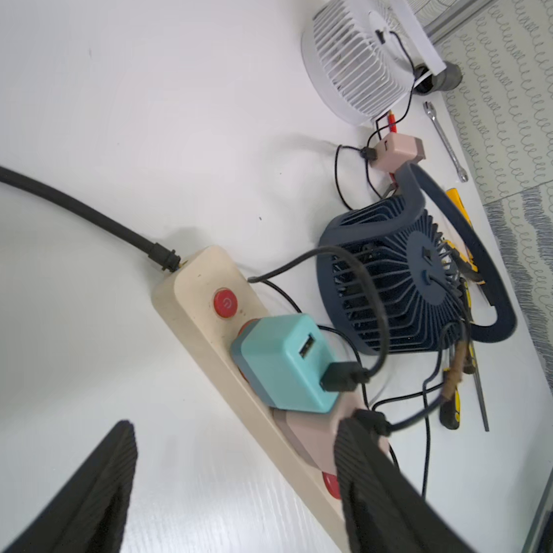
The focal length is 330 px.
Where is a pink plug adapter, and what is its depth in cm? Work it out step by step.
Location: (398, 149)
Endpoints: (374, 148), (422, 159)
Size in the image = sqrt((422 - 374)^2 + (159 - 148)^2) = 49 px
Actual size: about 5.4 cm
Distance = focal length * actual size / size in the image = 330 * 5.4 / 49 = 36.4 cm
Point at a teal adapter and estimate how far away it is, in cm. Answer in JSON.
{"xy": [280, 350], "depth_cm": 15.0}
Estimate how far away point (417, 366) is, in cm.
34.8
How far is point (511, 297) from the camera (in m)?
0.59
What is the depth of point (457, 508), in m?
0.32
